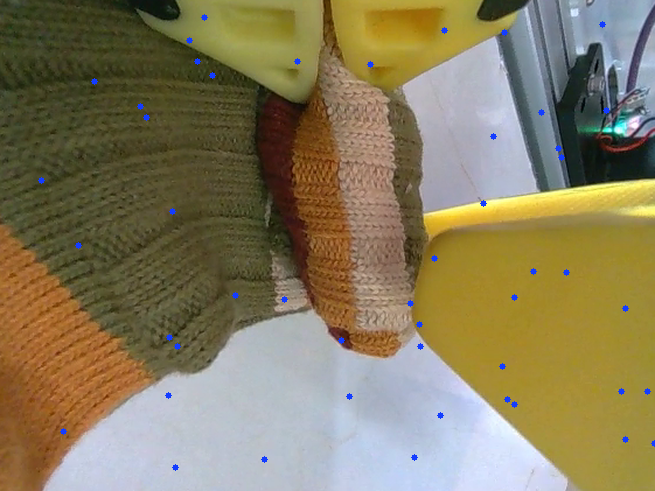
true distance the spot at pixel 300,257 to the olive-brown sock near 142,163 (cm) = 3.2
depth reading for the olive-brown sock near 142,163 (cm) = 7.3
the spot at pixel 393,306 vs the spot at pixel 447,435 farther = spot at pixel 447,435
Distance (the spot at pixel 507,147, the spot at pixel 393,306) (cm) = 15.3
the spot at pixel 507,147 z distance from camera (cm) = 20.4
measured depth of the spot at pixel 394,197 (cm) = 7.9
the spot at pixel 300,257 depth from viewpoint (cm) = 8.6
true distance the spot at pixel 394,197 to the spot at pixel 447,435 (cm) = 14.4
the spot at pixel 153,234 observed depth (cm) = 7.5
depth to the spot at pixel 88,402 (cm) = 7.2
